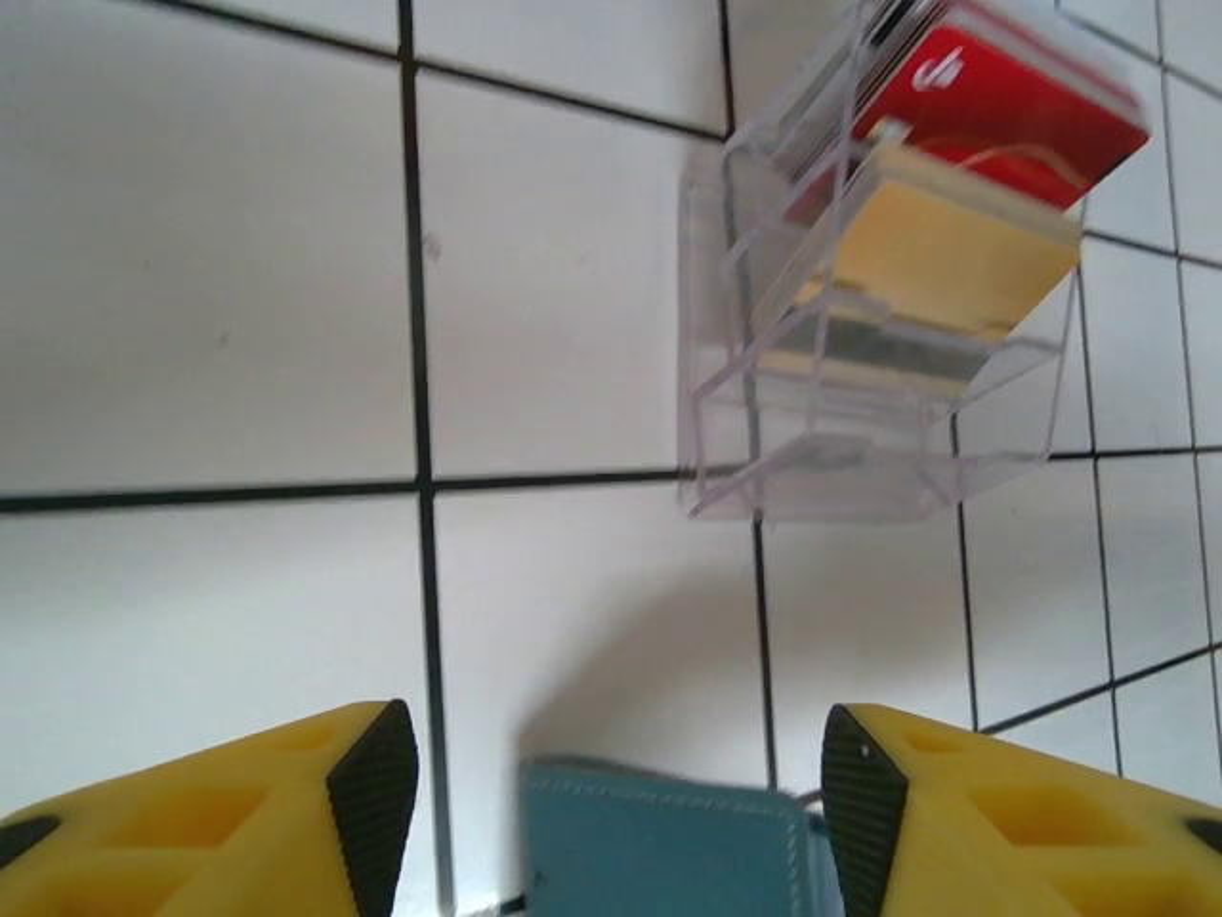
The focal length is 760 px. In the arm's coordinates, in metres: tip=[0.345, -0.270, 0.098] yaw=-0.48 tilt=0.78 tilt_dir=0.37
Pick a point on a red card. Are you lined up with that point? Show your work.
Red card: at (993, 86)
Where the gripper would land if lowered straight down: (398, 650)
Error right in the picture ≈ 0.108 m
Error up in the picture ≈ 0.127 m
Picture right, in the arm's axes = (cos(yaw), sin(yaw)) = (cos(-0.48), sin(-0.48)) = (0.887, -0.462)
Picture up, in the arm's axes = (-sin(yaw), cos(yaw)) = (0.462, 0.887)
Move = error right × picture right + error up × picture up = 0.108 × (0.887, -0.462) + 0.127 × (0.462, 0.887) = (0.154, 0.063) m
Target = tip + move = (0.345, -0.270) + (0.154, 0.063) = (0.499, -0.207) m
Length of the move = √(0.154² + 0.063²) = 0.166 m
Lined up (within 0.02 m)? 0.166 ≥ 0.02, so no
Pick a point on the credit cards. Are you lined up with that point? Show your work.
Credit cards: at (936, 249)
Where the gripper would land if lowered straight down: (398, 650)
Error right in the picture ≈ 0.115 m
Error up in the picture ≈ 0.097 m
Picture right, in the arm's axes = (cos(yaw), sin(yaw)) = (cos(-0.48), sin(-0.48)) = (0.887, -0.462)
Picture up, in the arm's axes = (-sin(yaw), cos(yaw)) = (0.462, 0.887)
Move = error right × picture right + error up × picture up = 0.115 × (0.887, -0.462) + 0.097 × (0.462, 0.887) = (0.147, 0.033) m
Target = tip + move = (0.345, -0.270) + (0.147, 0.033) = (0.492, -0.237) m
Length of the move = √(0.147² + 0.033²) = 0.151 m
Lined up (within 0.02 m)? 0.151 ≥ 0.02, so no
